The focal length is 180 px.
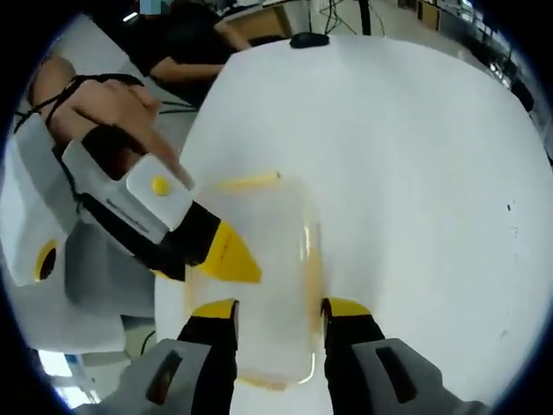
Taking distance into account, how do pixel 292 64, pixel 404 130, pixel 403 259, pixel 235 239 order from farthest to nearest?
pixel 292 64 > pixel 404 130 > pixel 403 259 > pixel 235 239

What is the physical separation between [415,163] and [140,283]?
459mm

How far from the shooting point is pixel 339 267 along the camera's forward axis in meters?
0.179

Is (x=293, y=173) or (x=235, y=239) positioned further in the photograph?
(x=293, y=173)

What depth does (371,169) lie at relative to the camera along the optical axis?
0.195m

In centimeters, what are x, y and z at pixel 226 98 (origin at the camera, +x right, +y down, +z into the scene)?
(-10.9, -23.8, 31.5)

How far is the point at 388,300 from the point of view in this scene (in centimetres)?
15.3

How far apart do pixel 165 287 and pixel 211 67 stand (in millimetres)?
777

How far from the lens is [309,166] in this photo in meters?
0.218

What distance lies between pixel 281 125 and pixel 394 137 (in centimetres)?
16.3

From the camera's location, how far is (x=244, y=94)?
0.301m

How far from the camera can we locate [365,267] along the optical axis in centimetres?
17.0

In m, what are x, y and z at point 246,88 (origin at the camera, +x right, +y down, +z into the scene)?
(-0.066, -0.253, 0.306)

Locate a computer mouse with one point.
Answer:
(308, 39)

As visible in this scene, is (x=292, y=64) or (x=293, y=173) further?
(x=292, y=64)

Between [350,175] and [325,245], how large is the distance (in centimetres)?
8.8

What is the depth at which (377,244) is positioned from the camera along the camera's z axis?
173 millimetres

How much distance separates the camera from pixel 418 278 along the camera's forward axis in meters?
0.148
